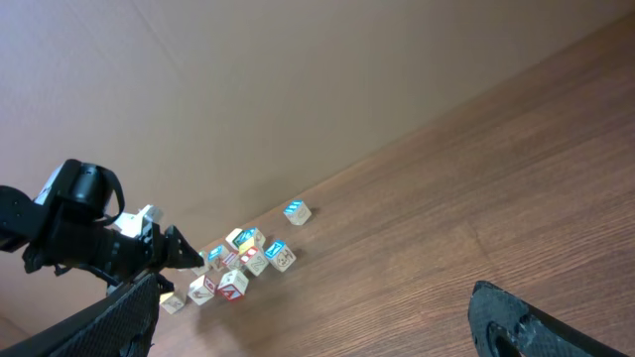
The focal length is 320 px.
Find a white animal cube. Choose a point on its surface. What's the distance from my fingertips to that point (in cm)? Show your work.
Where the fingertips would meet: at (313, 296), depth ≈ 9.5 cm
White animal cube: at (281, 257), depth ≈ 46.1 cm
Ahead = object depth - fingertip depth = 46.1 - 9.5 = 36.6 cm
Right of the fingertips ≈ -4.7 cm
Down from the fingertips ≈ 7.9 cm
Distance = √(ahead² + right² + down²) = √(36.6² + (-4.7)² + 7.9²) = 37.7 cm
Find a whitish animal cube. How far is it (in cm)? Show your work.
Position in the image: (232, 287)
Opposite edges: (223, 275), (244, 294)
Size in the image = √((244 - 223)² + (294 - 275)²) = 28 px
Real size ≈ 4.2 cm
Depth = focal length · real size / size in the image = 320 · 4.2 / 28 = 48.0 cm
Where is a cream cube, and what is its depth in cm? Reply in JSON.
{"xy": [252, 256], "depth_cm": 48.8}
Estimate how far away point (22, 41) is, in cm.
54.5
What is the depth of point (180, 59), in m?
0.553
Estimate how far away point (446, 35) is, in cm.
53.0
